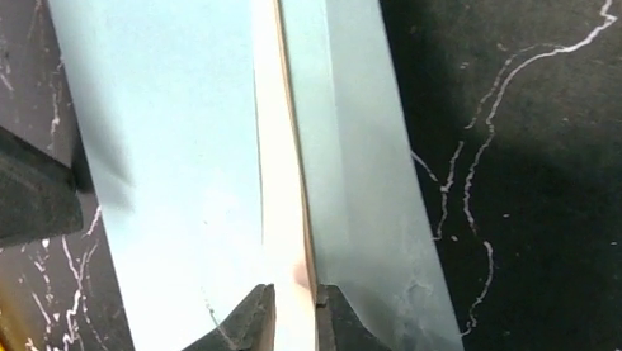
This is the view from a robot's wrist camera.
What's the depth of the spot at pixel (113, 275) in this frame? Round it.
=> about 22 cm
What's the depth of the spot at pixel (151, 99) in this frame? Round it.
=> about 18 cm
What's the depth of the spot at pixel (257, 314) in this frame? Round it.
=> about 12 cm
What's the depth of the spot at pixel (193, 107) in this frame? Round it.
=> about 17 cm
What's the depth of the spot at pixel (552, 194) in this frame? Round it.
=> about 12 cm
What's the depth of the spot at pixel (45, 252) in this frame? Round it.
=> about 25 cm
